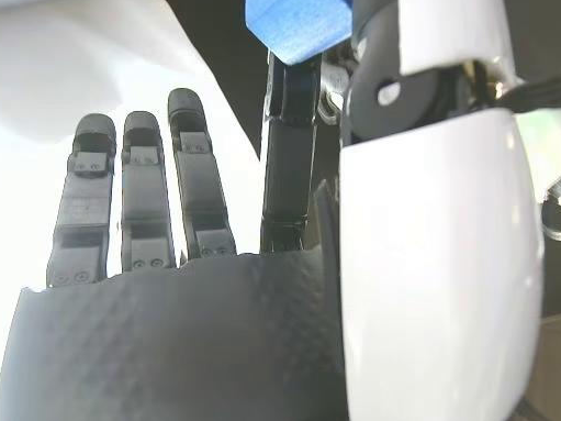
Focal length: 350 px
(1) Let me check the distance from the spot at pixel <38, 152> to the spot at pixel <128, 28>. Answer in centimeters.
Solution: 16.7 cm
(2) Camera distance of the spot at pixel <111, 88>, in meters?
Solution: 0.354 m
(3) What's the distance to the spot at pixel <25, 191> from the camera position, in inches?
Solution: 11.6 in
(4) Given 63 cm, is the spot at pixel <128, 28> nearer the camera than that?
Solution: Yes
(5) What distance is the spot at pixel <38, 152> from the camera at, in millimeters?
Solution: 305 mm
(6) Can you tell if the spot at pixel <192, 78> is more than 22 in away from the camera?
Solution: No
